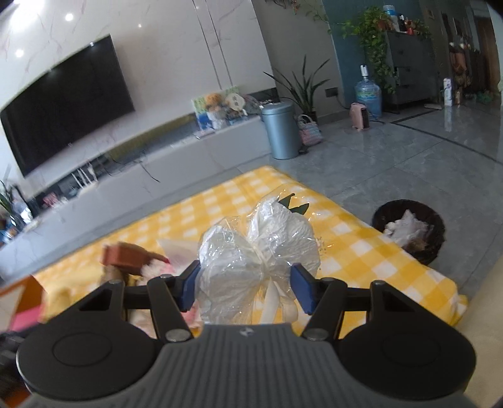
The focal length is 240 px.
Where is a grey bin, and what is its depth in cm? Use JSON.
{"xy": [285, 141], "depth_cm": 162.4}
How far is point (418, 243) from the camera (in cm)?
53.5
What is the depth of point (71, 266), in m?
0.49
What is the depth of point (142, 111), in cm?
158.6
